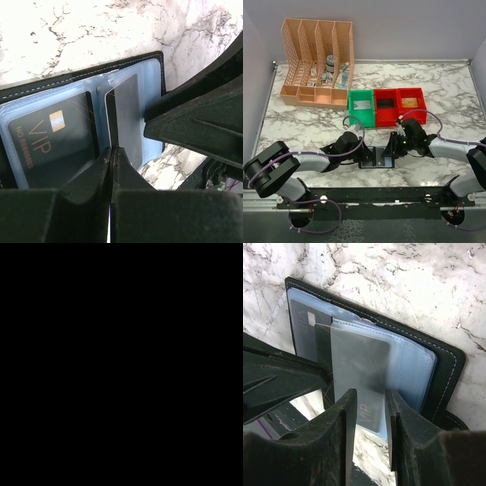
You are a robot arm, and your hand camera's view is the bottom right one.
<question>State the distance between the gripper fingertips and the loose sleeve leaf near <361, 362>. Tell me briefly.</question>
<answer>The gap between the jaw tips and the loose sleeve leaf near <361, 362> is about 23mm.</answer>
